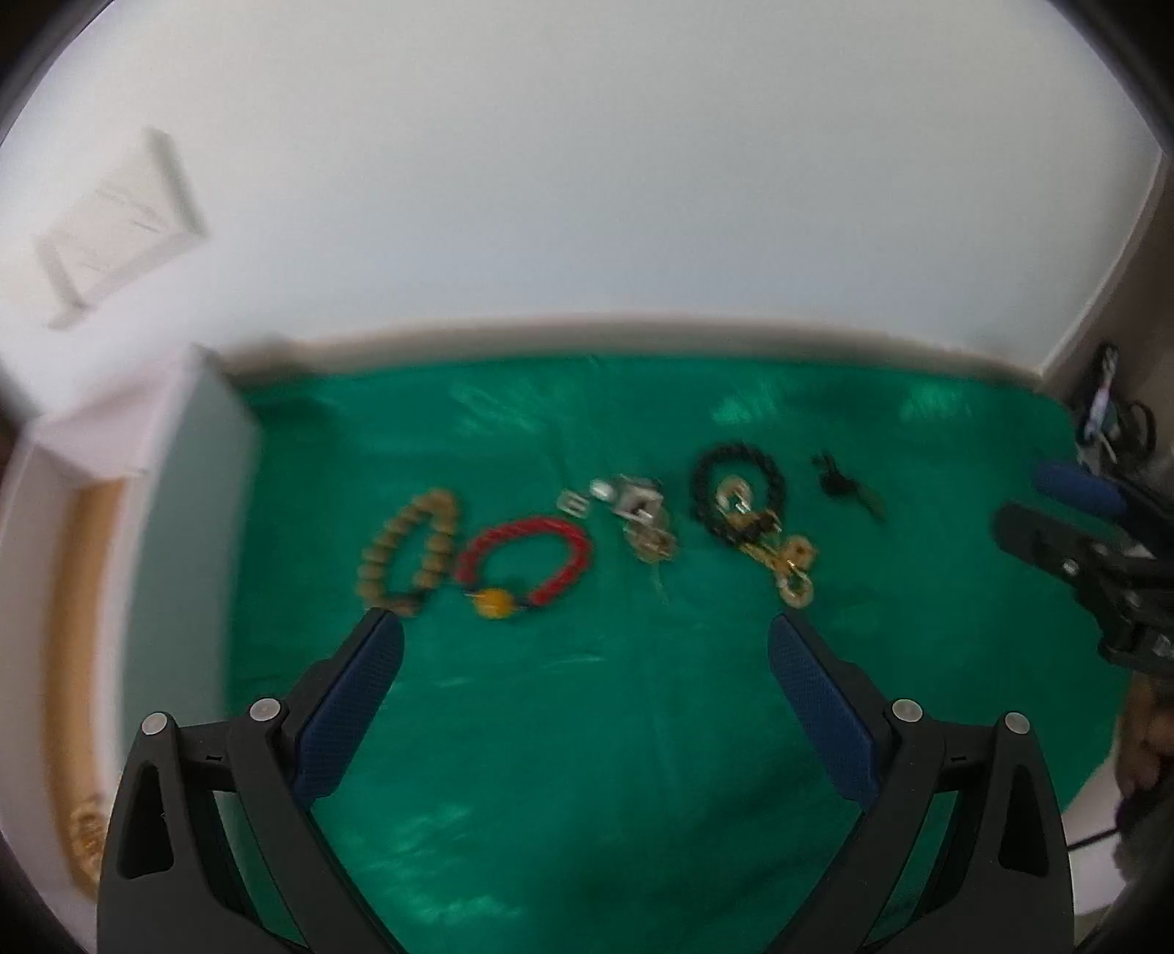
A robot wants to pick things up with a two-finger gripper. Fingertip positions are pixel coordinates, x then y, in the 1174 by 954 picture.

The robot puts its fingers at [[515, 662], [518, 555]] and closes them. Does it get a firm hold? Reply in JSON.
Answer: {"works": false, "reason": "slips"}

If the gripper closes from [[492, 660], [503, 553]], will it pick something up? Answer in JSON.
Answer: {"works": true}

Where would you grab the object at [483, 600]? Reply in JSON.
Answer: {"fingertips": [[495, 575], [495, 637]]}

